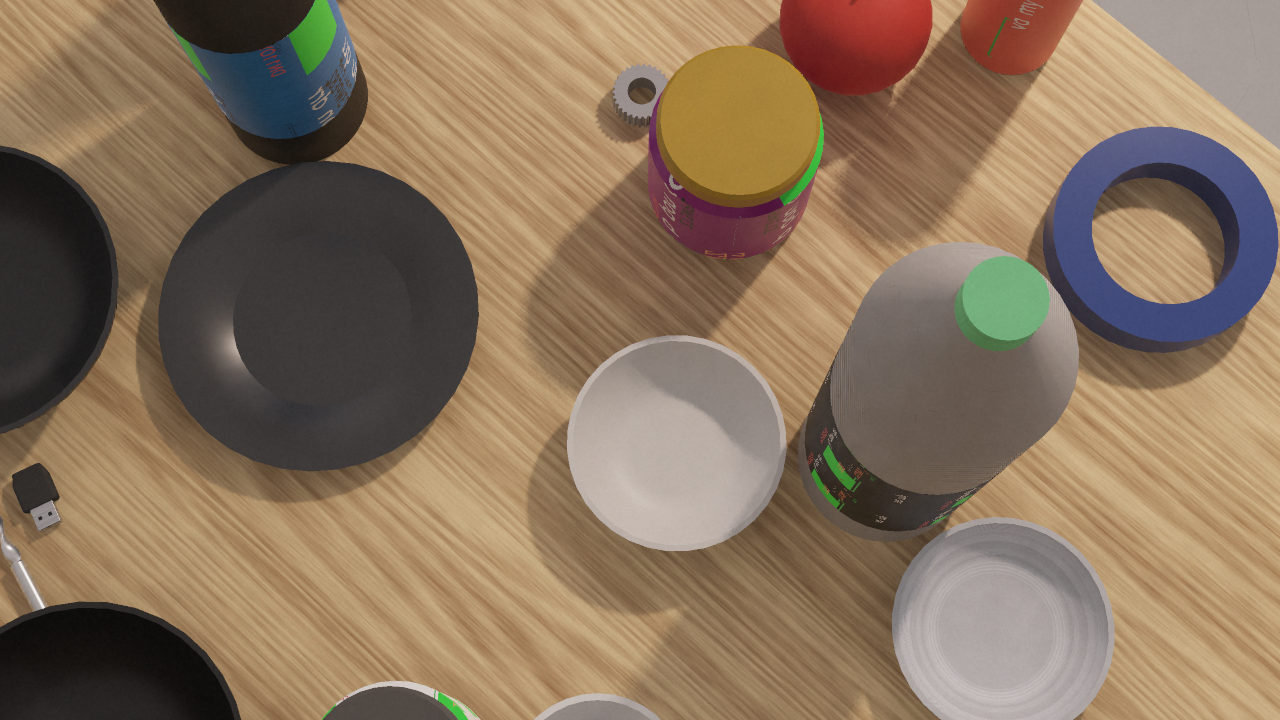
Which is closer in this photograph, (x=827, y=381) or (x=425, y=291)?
(x=827, y=381)

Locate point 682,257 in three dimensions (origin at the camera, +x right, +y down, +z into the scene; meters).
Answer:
(0.022, -0.054, 0.941)

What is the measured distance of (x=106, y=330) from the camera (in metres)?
0.882

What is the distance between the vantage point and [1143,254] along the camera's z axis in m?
0.942

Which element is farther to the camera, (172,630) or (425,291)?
(425,291)

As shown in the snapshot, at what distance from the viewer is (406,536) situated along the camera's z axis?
2.975ft

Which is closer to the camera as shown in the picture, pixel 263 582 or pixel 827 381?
pixel 827 381

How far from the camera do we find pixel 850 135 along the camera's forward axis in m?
0.956

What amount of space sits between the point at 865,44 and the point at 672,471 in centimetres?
23.6

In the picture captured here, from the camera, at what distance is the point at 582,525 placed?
0.908m

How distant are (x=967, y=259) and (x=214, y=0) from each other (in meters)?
0.338

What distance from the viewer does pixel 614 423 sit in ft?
2.996

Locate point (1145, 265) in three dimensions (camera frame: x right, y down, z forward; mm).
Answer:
(266, -50, 940)

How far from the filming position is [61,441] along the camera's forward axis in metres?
0.917

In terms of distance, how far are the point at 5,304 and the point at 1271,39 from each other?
1.226 m

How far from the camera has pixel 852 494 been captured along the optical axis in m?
0.818

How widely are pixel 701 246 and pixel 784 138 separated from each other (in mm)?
90
